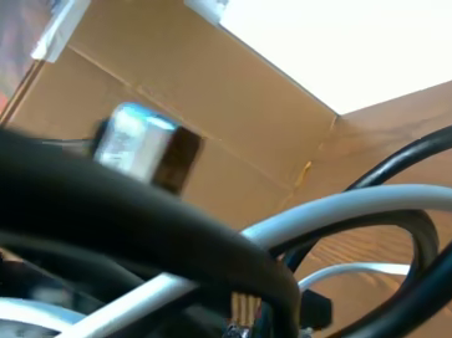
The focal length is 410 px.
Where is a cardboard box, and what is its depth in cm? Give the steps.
Position in the image: (146, 55)
Endpoints: (65, 50), (309, 159)
Apparent size = √((309 - 65)² + (159 - 50)²) = 267 px
True size ≈ 57.2 cm
Depth = focal length · true size / apparent size = 410 · 57.2 / 267 = 87.8 cm
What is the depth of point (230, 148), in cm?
91.6
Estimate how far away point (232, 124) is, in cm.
91.2
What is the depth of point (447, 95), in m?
0.625
